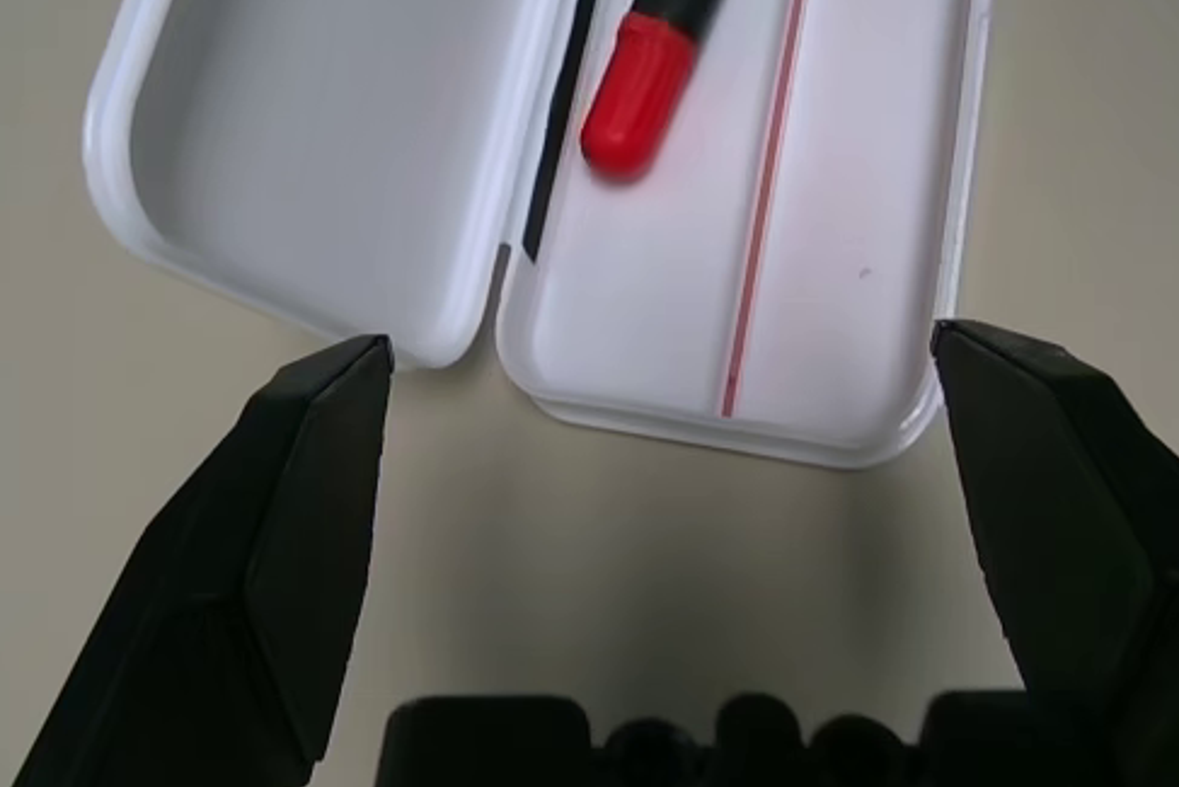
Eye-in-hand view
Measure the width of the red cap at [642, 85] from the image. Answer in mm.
16
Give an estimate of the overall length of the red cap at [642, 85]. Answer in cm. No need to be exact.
3
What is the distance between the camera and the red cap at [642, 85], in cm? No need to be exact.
20
